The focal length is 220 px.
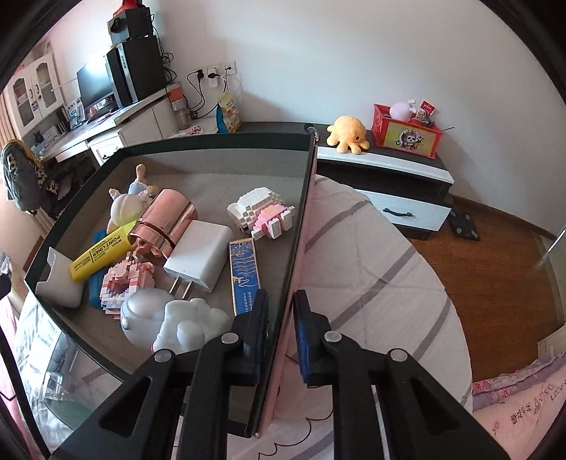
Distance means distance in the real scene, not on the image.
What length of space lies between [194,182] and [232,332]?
0.211m

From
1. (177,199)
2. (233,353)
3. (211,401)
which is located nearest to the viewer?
(211,401)

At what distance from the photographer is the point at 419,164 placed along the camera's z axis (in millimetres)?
798

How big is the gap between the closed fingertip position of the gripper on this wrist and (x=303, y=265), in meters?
0.047

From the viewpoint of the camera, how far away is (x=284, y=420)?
101 mm

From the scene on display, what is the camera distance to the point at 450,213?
1.124 meters

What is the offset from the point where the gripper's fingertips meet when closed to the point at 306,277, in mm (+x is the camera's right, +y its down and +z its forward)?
(20, -10, 33)

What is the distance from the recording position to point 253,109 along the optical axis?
1053 mm

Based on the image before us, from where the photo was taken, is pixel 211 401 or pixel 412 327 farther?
pixel 412 327

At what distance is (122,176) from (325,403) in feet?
1.169

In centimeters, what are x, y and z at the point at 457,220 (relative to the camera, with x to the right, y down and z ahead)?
(117.9, -14.7, 108.2)

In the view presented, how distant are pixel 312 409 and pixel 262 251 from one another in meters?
0.122

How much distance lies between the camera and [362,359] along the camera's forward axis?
0.064 meters

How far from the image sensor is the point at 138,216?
0.188 metres

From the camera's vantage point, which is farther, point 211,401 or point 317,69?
point 317,69

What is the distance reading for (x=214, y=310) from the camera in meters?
0.121

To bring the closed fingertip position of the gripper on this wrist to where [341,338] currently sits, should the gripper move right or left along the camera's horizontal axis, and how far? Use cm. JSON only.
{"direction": "right", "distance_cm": 2.3}

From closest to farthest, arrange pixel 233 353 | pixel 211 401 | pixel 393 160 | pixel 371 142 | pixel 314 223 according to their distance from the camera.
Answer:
pixel 211 401, pixel 233 353, pixel 314 223, pixel 393 160, pixel 371 142

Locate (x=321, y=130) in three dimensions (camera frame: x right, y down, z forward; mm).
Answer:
(211, -559, 970)

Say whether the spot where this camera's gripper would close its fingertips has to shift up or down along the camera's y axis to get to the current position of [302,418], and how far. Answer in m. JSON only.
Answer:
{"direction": "down", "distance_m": 0.071}

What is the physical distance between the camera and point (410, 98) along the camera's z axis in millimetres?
794

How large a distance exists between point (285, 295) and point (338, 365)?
42 mm

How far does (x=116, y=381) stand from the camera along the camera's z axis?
0.109 metres

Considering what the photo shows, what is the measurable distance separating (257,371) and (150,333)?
0.241 ft

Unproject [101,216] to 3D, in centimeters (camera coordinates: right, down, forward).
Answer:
(-23.9, -3.5, 22.1)

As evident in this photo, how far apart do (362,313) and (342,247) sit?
0.058 meters

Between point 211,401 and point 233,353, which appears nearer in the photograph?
point 211,401
